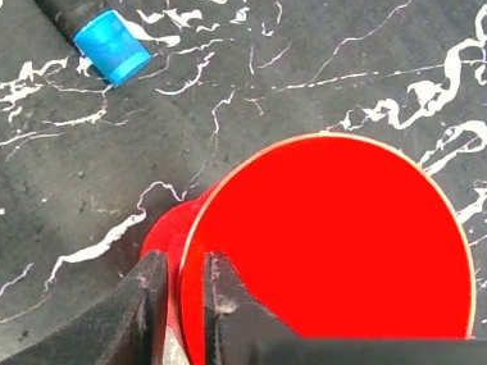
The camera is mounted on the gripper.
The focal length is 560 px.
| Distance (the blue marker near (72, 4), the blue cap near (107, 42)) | 1 inch |
